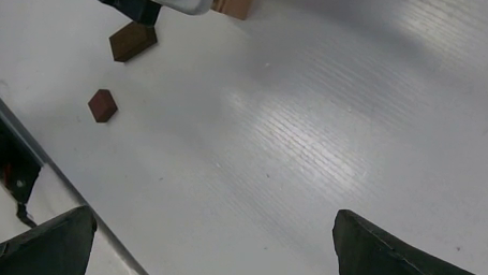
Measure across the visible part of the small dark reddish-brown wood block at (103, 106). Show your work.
Physical size ≈ 3.3 cm
Edges: (96, 93), (109, 118)
Size in pixels = sqrt((109 - 96)^2 + (118 - 93)^2) = 28 px
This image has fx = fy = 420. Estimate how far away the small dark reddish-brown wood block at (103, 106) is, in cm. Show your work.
Depth = focal length * physical size / size in pixels = 420 * 3.3 / 28 = 49.5 cm
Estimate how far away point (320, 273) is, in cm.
36.4
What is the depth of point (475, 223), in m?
0.291
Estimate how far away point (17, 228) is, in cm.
67.8
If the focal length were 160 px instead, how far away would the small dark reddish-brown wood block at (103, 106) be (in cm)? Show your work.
Depth = focal length * physical size / size in pixels = 160 * 3.3 / 28 = 18.9 cm
